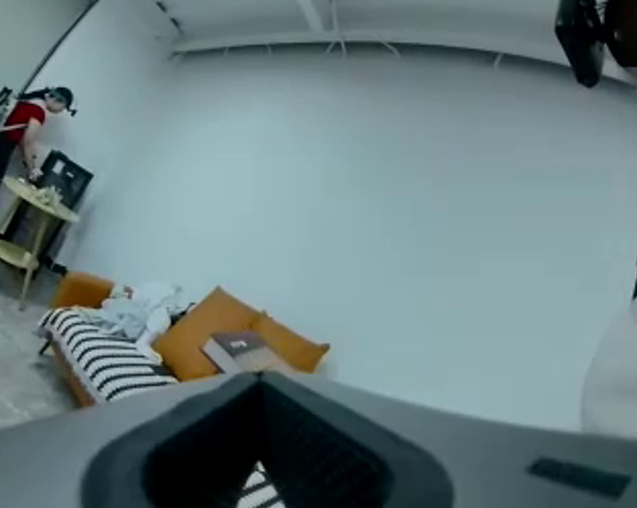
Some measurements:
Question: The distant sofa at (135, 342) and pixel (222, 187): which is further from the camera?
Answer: Looks like pixel (222, 187).

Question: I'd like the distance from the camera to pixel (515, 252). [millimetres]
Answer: It's roughly 1267 mm from the lens.

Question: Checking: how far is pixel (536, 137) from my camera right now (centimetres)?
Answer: The depth is 137.7 cm.

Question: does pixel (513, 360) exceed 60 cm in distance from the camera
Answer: yes

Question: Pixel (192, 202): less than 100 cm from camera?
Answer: no

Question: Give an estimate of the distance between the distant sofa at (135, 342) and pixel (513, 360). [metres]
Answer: approx 1.671 m

